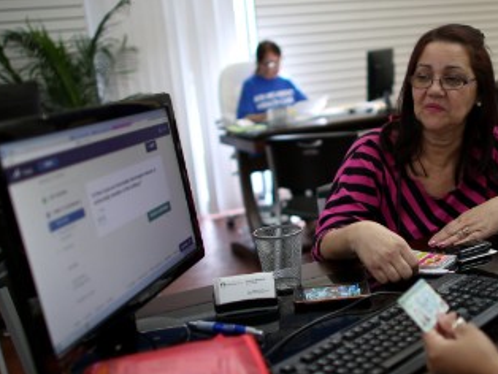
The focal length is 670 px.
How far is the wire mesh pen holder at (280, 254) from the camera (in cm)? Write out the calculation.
Edges: (280, 224), (280, 293)
True span across the view ~ 14.9 cm
Apparent span = 293 - 224 = 69 px
Distance = focal length * true span / apparent span = 670 * 14.9 / 69 = 144.7 cm
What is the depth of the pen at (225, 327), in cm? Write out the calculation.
Edges: (186, 325), (263, 331)
True span across the view ~ 13.5 cm
Apparent span = sqrt((263 - 186)**2 + (331 - 325)**2) = 77 px
Distance = focal length * true span / apparent span = 670 * 13.5 / 77 = 117.5 cm
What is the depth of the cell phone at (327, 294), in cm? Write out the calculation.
Edges: (294, 299), (368, 291)
True span across the view ~ 14.4 cm
Apparent span = sqrt((368 - 294)**2 + (299 - 291)**2) = 74 px
Distance = focal length * true span / apparent span = 670 * 14.4 / 74 = 130.4 cm
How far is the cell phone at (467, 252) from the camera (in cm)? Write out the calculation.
Edges: (447, 252), (492, 244)
True span across the view ~ 10.2 cm
Apparent span = sqrt((492 - 447)**2 + (252 - 244)**2) = 46 px
Distance = focal length * true span / apparent span = 670 * 10.2 / 46 = 148.6 cm
